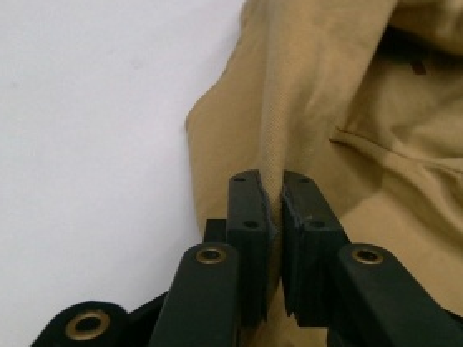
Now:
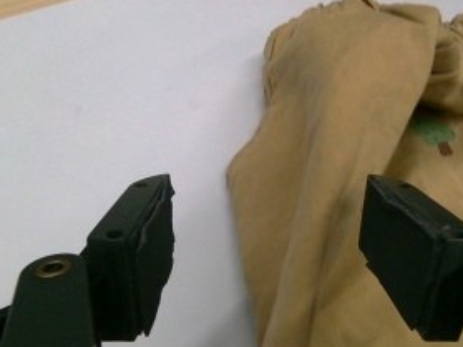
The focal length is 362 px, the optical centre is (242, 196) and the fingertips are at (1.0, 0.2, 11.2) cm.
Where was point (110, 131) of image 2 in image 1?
[49, 102]
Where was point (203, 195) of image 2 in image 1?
[157, 149]
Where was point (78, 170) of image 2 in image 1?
[16, 143]
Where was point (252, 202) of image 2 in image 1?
[211, 143]
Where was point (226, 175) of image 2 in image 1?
[186, 119]
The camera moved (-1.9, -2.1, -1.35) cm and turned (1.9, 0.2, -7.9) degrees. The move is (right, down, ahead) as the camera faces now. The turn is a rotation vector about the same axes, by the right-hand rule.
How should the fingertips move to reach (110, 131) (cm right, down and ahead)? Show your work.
Same point in image 1: (49, 102)
Lens distortion: small
With the camera's turn undone = (49, 102) rotated by (-1.9, -0.2, 7.9) degrees = (63, 89)
Disparity in x = 63 - 110 = -47 px
Pixels from centre = 63 - 242 = -179 px
Depth = (focal length × move right - pixels from centre × move ahead) / disparity = (362 × (-1.9) - (-179) × (-1.35)) / (-47) = (-687.8 - 241.65) / (-47) = -929.45 / (-47) = 19.8 cm
Right of the camera = (x - centre x) × depth / focal length = (110 - 242) × 19.8 / 362 = -7.2 cm
Down from the camera = (y - centre y) × depth / focal length = (131 - 196) × 19.8 / 362 = -3.6 cm
Offset = (right, down, depth) - fingertips = (-7.2, -3.6, 19.8) - (1.0, 0.2, 11.2) = (-8.2, -3.8, 8.6) cm
Would the fingertips close on that exact spot? no
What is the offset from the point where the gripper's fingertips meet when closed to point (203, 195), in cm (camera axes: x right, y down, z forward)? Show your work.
Same point in image 1: (157, 149)
Lens distortion: small
With the camera's turn undone = (157, 149) rotated by (-1.9, -0.2, 7.9) degrees = (162, 150)
Disparity in y = 150 - 195 = -45 px
Pixels from centre = 150 - 196 = -46 px
Depth = (focal length × move down - pixels from centre × move ahead) / disparity = (362 × (-2.1) - (-46) × (-1.35)) / (-45) = (-760.2 - 62.1) / (-45) = -822.3 / (-45) = 18.3 cm
Right of the camera = (x - centre x) × depth / focal length = (203 - 242) × 18.3 / 362 = -2.0 cm
Down from the camera = (y - centre y) × depth / focal length = (195 - 196) × 18.3 / 362 = -0.1 cm
Offset = (right, down, depth) - fingertips = (-2.0, -0.1, 18.3) - (1.0, 0.2, 11.2) = (-3.0, -0.3, 7.1) cm
Would the fingertips close on that exact spot? no
